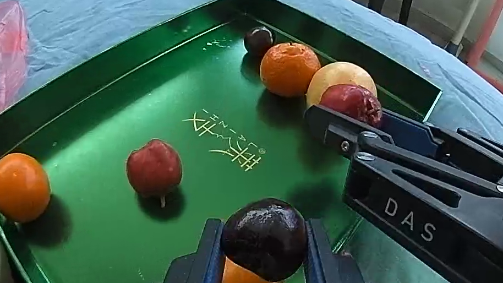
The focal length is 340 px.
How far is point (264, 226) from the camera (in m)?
0.10
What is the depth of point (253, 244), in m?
0.10
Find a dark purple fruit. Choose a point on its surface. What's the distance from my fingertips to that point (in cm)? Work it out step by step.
Where the fingertips would meet: pixel (260, 231), depth ~ 13.1 cm
Dark purple fruit: pixel (263, 237), depth ~ 10.4 cm
Forward = object depth - fingertip depth = 10.4 - 13.1 = -2.7 cm
Right of the fingertips ~ 0.1 cm
Down from the fingertips ~ -0.5 cm
Straight-line distance = sqrt(forward**2 + right**2 + down**2) = sqrt((-2.7)**2 + 0.1**2 + (-0.5)**2) = 2.7 cm
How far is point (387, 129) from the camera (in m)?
0.18
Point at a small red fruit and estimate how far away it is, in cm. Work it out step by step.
Pixel: (153, 169)
Edge pixels: (138, 193), (170, 145)
Size in the image = sqrt((170 - 138)**2 + (193 - 145)**2) = 58 px
Real size ~ 3.3 cm
Depth = focal length * real size / size in the image = 340 * 3.3 / 58 = 19.3 cm
